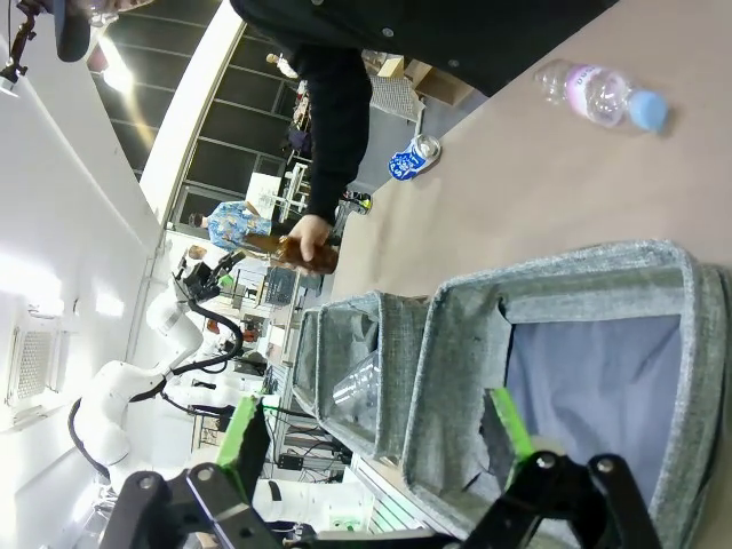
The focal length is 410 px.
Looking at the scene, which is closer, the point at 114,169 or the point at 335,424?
the point at 335,424

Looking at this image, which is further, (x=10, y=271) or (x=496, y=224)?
(x=10, y=271)

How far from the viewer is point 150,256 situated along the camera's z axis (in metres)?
5.336

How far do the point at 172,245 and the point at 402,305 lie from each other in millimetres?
5899

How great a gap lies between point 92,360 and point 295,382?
3.767 metres

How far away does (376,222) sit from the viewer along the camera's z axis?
963mm

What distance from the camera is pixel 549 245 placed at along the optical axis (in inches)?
15.56

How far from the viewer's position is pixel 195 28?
5.285m

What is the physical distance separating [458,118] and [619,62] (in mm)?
2509

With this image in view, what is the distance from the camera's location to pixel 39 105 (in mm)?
1750

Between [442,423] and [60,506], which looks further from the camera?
[60,506]

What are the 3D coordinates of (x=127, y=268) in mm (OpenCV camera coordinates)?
(-2915, -173, 4446)

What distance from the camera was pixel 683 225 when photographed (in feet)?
0.803

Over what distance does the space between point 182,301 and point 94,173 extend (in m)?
2.782

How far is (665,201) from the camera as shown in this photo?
0.867 feet

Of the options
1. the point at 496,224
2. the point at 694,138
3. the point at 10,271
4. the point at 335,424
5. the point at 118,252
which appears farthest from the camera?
the point at 118,252

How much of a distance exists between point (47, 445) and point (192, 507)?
12.375 ft

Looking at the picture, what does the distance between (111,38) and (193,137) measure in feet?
7.536

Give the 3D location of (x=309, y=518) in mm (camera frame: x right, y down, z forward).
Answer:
(-143, 588, 905)

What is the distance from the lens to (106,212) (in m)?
3.429

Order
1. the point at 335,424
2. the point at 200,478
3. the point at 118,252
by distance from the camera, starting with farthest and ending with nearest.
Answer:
the point at 118,252
the point at 335,424
the point at 200,478

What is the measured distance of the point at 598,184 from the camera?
0.339 m

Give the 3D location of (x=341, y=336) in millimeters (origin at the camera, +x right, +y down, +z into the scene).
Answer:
(-48, 103, 775)
